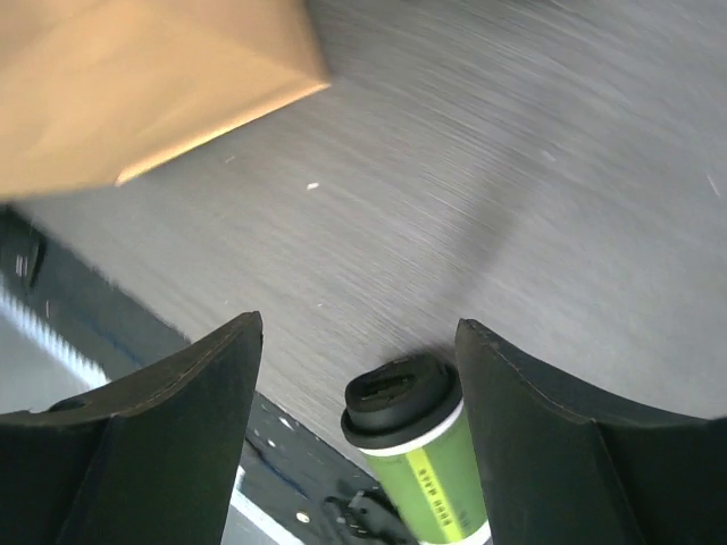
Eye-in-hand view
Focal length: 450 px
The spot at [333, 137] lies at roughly thirty-four centimetres from the camera.
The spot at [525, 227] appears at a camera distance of thirty centimetres.
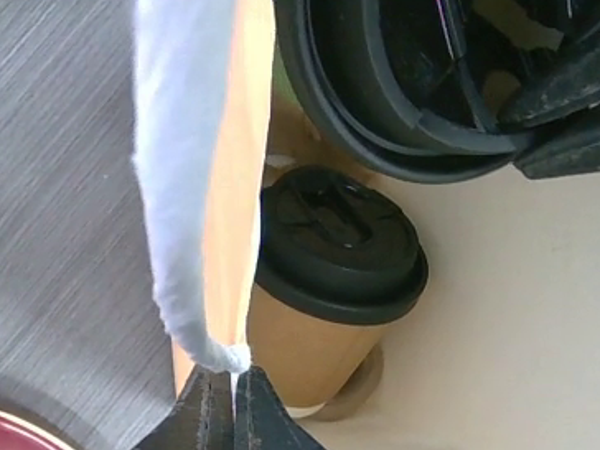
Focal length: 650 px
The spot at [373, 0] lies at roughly fourteen centimetres from the camera.
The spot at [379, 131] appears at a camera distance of sixteen centimetres.
